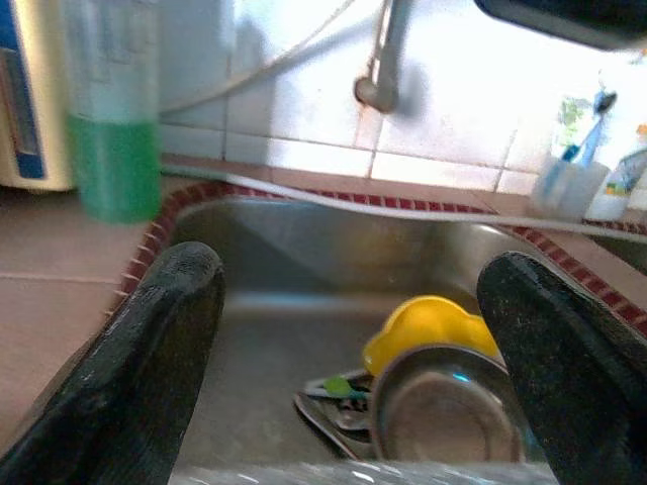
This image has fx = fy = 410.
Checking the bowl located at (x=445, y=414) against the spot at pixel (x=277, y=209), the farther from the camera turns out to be the spot at pixel (x=277, y=209).
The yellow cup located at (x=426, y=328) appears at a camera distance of 0.428m.
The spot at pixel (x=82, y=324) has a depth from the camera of 0.225m.
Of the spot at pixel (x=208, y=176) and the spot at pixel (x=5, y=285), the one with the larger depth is the spot at pixel (x=208, y=176).
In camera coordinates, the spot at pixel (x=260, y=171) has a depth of 0.489m.
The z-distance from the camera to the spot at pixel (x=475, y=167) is 0.558m.
